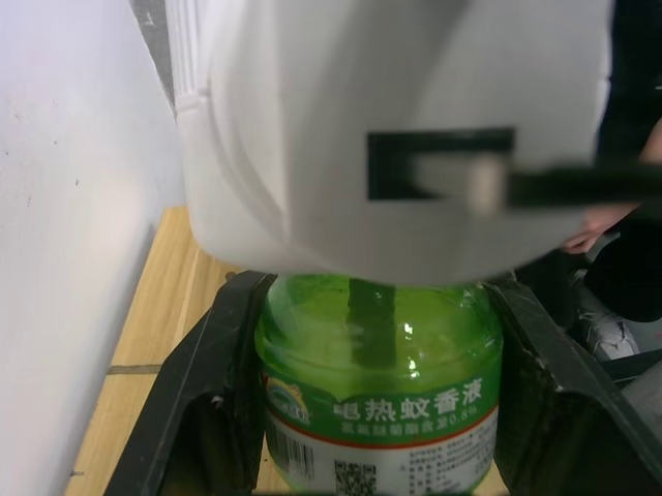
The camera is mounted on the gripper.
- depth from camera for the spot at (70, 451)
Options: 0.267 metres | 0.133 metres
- 0.267 metres
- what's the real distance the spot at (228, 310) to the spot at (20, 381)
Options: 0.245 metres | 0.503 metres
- 0.245 metres
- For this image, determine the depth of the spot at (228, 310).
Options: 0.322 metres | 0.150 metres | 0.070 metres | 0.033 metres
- 0.070 metres
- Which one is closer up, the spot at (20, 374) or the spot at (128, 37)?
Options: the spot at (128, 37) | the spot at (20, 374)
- the spot at (20, 374)
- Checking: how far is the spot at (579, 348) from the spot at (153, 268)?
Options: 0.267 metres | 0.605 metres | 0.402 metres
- 0.402 metres
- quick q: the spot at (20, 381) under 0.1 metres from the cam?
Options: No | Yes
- No
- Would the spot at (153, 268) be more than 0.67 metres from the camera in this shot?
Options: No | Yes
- No
